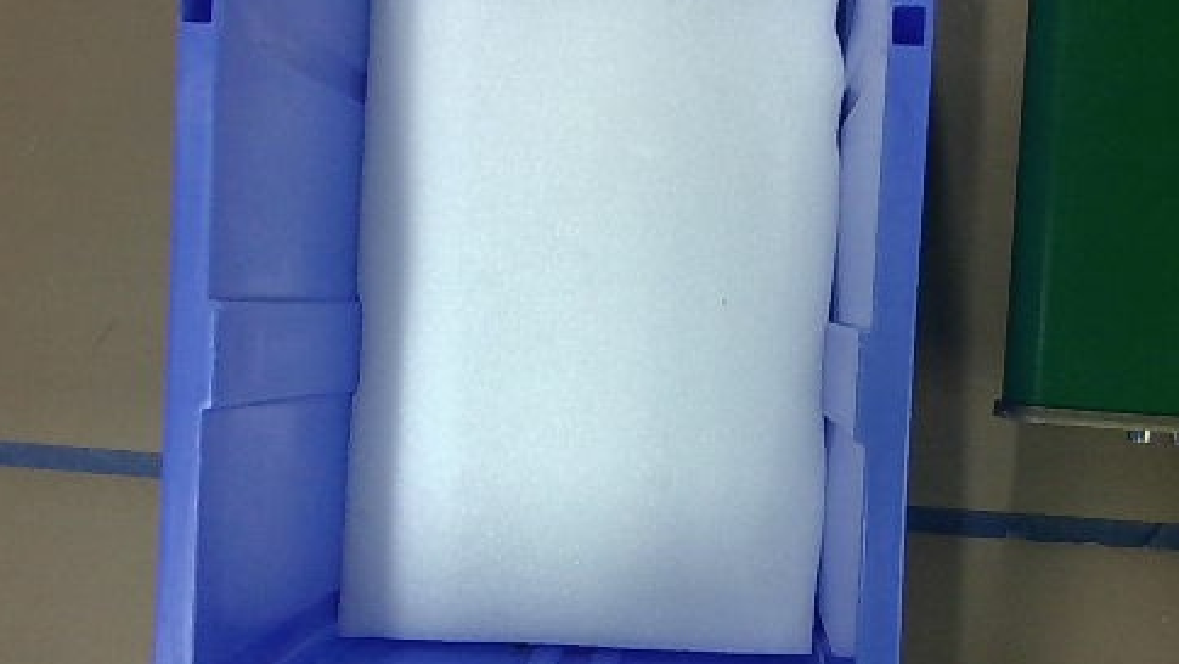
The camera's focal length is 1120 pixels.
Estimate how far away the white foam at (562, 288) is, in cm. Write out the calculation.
Real span ≈ 16.4 cm
Endpoints: (361, 279), (827, 300)
Span in pixels = sqrt((827 - 361)^2 + (300 - 279)^2) = 466 px
Distance from the camera = focal length * real span / span in pixels = 1120 * 16.4 / 466 = 39.4 cm
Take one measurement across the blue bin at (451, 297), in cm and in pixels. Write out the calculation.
Real span ≈ 19.4 cm
Endpoints: (173, 284), (911, 321)
Span in pixels = sqrt((911 - 173)^2 + (321 - 284)^2) = 739 px
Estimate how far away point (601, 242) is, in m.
0.393
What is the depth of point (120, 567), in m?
0.441
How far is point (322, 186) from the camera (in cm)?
36.6
